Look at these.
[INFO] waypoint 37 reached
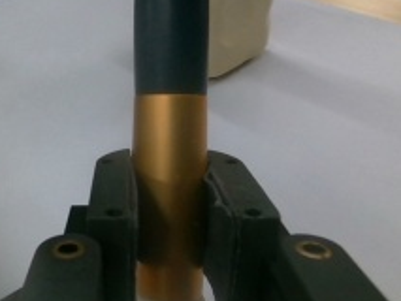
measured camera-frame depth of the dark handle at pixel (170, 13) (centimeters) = 7.5
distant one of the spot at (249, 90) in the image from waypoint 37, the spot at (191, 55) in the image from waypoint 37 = spot at (249, 90) in the image from waypoint 37
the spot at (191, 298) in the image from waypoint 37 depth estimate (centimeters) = 8.3
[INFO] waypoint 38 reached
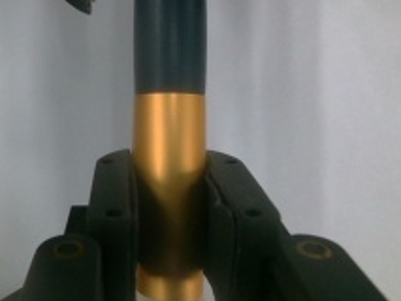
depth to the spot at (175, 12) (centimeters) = 7.6
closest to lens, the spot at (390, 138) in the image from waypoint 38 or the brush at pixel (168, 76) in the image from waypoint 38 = brush at pixel (168, 76) in the image from waypoint 38
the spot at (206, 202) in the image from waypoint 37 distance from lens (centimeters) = 8.1
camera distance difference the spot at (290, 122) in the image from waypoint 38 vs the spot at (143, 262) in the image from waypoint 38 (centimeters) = 8.0
